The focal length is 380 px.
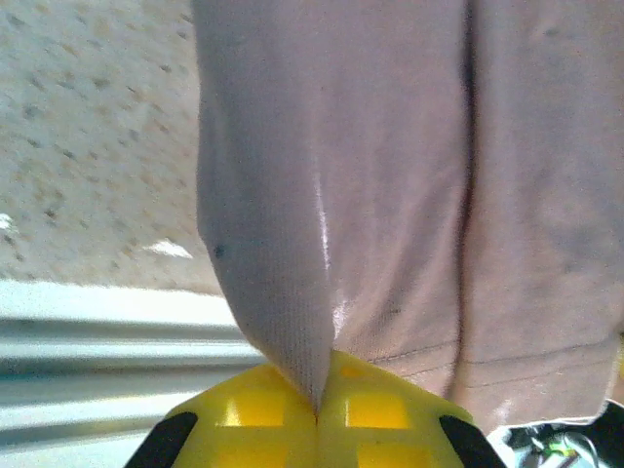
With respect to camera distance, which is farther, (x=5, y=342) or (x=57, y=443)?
(x=57, y=443)

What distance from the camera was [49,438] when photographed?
0.430 feet

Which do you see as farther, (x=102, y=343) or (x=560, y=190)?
(x=560, y=190)

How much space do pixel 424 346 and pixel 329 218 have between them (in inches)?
3.50

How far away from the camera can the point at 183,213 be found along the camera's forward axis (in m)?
0.12

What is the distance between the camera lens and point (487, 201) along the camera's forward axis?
179 mm

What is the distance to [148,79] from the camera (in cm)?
10.6

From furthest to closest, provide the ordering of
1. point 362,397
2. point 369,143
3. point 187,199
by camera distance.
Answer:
point 369,143 > point 187,199 > point 362,397

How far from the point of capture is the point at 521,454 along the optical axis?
0.35m

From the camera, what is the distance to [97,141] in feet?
0.35

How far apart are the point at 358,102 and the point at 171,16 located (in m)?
0.07

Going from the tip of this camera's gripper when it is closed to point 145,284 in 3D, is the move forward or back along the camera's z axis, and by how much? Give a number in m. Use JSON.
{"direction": "forward", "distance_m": 0.034}

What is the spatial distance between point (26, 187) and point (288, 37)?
90 millimetres

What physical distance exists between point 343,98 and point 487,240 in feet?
0.33

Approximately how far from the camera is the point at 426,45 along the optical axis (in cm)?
14.7

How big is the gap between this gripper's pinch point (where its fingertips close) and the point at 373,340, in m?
0.09

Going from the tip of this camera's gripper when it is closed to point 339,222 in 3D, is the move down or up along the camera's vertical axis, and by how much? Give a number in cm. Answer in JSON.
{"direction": "up", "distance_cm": 3.9}

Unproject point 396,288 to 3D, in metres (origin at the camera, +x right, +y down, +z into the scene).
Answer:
(0.038, 0.025, 0.172)

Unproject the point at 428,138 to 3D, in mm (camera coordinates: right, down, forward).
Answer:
(50, -41, 163)

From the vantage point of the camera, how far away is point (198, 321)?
14.3 centimetres

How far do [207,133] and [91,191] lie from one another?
3.8 cm

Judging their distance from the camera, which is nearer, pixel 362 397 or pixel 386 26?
pixel 362 397

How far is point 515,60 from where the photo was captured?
16.4 centimetres

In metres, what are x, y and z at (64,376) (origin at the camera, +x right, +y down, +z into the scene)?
(-0.083, 0.048, 0.125)

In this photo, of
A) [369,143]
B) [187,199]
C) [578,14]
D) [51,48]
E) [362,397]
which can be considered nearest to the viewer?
[362,397]

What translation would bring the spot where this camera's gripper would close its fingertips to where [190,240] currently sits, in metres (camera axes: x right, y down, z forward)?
(-0.043, -0.032, 0.036)

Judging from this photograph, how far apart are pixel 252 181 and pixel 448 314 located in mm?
127
